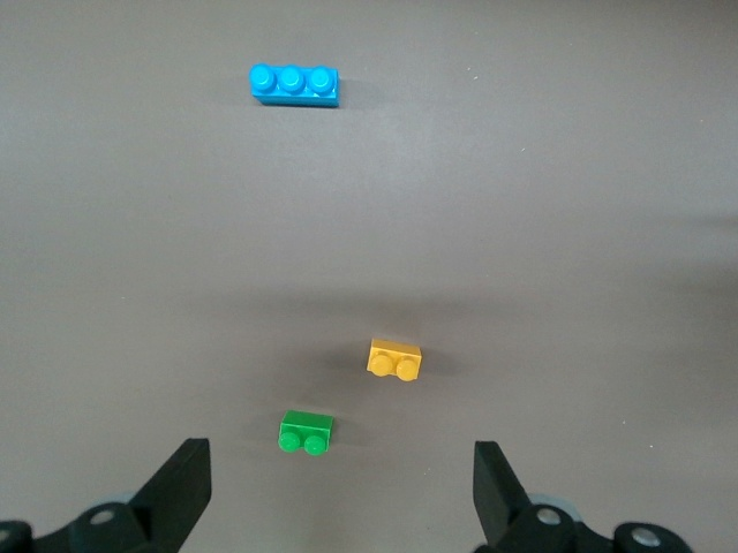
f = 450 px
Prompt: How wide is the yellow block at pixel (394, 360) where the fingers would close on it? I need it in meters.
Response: I'd say 0.043 meters.

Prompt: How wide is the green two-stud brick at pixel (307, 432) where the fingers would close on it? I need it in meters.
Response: I'd say 0.065 meters.

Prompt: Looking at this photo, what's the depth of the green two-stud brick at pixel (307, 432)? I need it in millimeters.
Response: Around 555 millimeters.

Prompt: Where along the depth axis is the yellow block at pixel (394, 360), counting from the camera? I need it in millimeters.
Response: It's roughly 539 millimeters from the lens.

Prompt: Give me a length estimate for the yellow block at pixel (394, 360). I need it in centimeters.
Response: About 6.4 centimeters.

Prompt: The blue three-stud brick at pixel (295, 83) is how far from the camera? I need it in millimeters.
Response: Its depth is about 478 millimeters.

